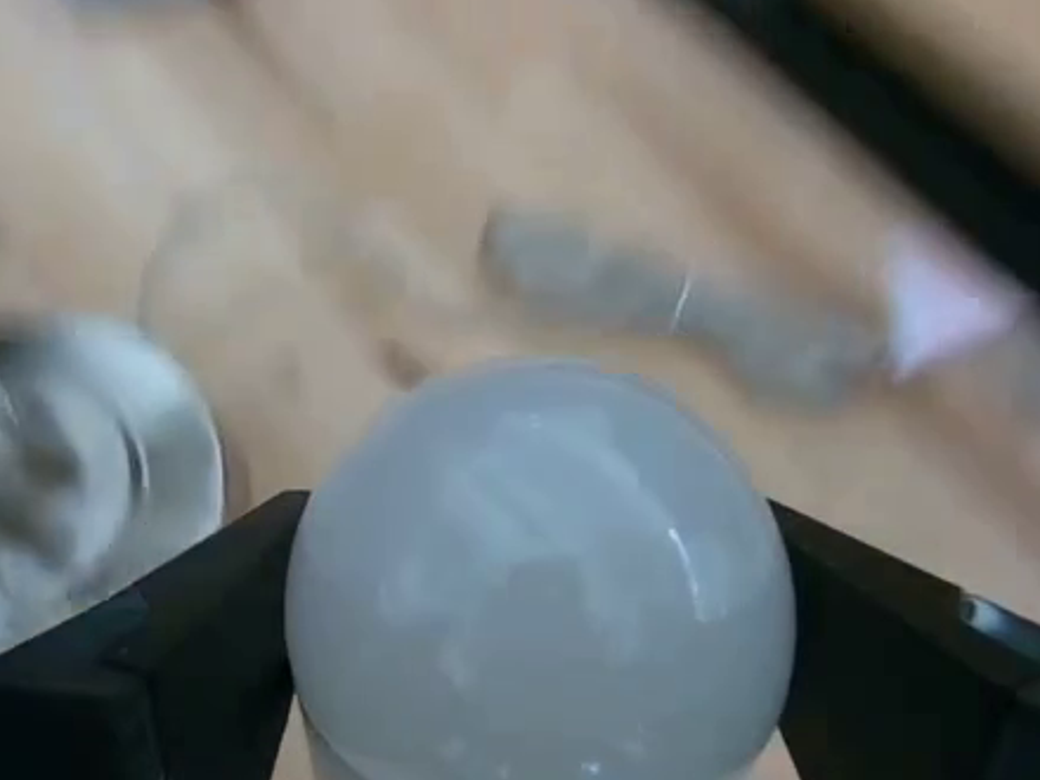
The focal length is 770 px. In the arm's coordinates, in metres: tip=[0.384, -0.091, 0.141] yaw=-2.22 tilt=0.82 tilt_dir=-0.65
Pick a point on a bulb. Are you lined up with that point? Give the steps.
Bulb: at (542, 577)
Spot straight below the gripper: (527, 516)
Offset right in the picture ≈ -0.002 m
Offset up in the picture ≈ -0.017 m
Picture right, in the arm's axes = (cos(yaw), sin(yaw)) = (cos(-2.22), sin(-2.22)) = (-0.605, -0.797)
Picture up, in the arm's axes = (-sin(yaw), cos(yaw)) = (0.797, -0.605)
Move = offset right × picture right + offset up × picture up = -0.002 × (-0.605, -0.797) + (-0.017) × (0.797, -0.605) = (-0.012, 0.012) m
Goal = tip + move = (0.384, -0.091) + (-0.012, 0.012) = (0.372, -0.079) m
Distance to move = √((-0.012)² + 0.012²) = 0.017 m
Lined up (within 0.02 m)? 0.017 < 0.02, so yes
